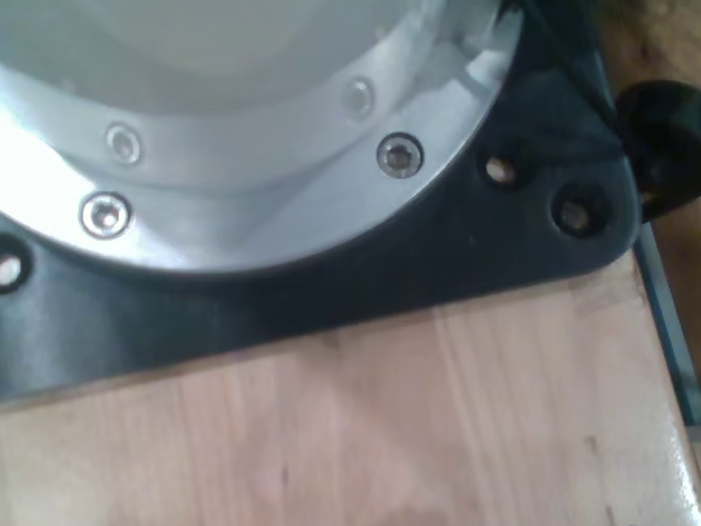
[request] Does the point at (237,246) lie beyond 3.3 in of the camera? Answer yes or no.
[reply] yes
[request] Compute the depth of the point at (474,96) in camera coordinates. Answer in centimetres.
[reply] ~17.1 cm
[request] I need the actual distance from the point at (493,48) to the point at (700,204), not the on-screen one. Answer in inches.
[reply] ~32.2 in
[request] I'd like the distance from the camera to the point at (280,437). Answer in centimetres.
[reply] ~18.2 cm
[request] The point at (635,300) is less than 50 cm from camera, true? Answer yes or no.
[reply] yes
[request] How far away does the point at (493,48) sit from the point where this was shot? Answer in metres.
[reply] ~0.161 m
